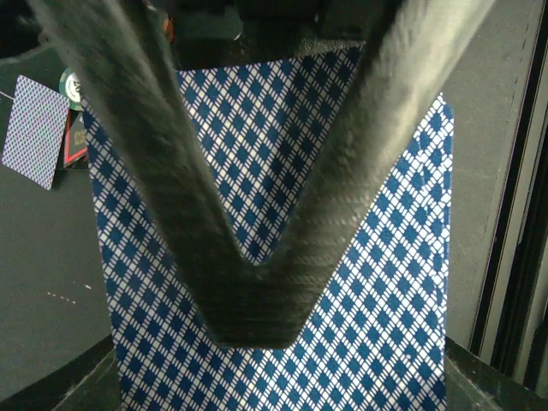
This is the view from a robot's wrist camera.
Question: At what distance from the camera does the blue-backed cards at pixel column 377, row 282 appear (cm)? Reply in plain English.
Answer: The range from the camera to the blue-backed cards at pixel column 377, row 282 is 6.8 centimetres.

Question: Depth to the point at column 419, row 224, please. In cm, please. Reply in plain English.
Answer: The estimated depth of the point at column 419, row 224 from the camera is 6.6 centimetres.

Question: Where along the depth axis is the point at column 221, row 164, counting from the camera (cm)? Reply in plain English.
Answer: From the lens, the point at column 221, row 164 is about 7.1 centimetres away.

